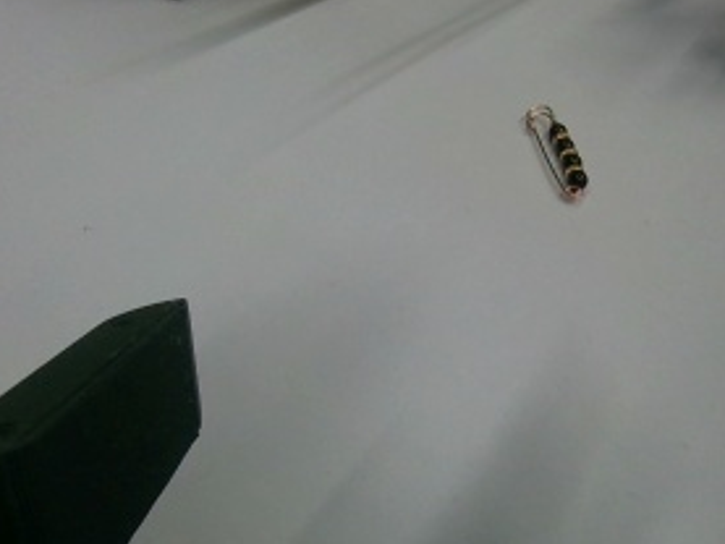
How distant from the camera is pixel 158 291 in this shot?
0.174 m

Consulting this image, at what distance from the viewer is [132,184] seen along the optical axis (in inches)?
7.93

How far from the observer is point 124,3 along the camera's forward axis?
27.6cm

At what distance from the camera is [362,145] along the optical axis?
0.224 m

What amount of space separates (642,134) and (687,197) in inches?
1.58

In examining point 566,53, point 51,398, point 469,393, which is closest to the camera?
point 51,398

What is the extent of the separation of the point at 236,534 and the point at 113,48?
21.0 cm

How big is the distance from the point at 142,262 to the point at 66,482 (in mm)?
125

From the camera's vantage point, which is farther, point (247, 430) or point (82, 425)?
point (247, 430)

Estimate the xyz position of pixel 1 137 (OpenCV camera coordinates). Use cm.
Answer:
(-12.5, -4.7, 21.2)

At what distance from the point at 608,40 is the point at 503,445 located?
0.246 metres

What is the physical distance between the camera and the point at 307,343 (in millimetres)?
165

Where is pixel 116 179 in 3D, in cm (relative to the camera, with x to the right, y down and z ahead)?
(-8.3, -3.1, 20.3)

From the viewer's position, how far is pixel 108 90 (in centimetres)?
23.4

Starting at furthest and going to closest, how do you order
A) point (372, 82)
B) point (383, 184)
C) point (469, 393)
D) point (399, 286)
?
point (372, 82) > point (383, 184) > point (399, 286) > point (469, 393)

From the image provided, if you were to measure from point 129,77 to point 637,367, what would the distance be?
0.221 m

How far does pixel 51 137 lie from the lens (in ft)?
0.702

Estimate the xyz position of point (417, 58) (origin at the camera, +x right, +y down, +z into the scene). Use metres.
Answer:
(0.026, -0.100, 0.267)

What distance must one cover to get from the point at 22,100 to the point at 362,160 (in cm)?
12.8

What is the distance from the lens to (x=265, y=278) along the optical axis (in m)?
0.180

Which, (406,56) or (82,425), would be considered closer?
(82,425)

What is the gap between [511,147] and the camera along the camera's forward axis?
0.230 meters

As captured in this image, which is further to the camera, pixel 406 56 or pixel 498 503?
pixel 406 56
